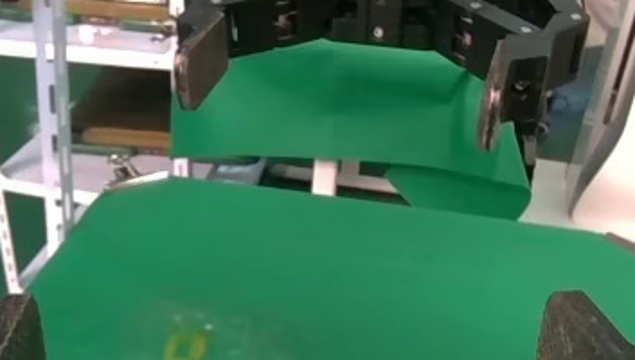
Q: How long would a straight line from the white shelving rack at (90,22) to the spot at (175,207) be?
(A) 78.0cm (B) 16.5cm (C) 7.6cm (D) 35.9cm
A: (A)
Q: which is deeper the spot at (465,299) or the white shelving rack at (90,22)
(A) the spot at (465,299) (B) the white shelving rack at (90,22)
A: (B)
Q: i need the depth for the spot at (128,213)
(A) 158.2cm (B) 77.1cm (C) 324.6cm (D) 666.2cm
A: (B)
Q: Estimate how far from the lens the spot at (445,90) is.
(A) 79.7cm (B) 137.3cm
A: (B)
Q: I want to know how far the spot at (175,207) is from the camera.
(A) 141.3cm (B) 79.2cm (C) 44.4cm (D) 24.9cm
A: (B)
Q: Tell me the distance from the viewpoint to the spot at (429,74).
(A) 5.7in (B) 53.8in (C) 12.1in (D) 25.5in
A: (B)
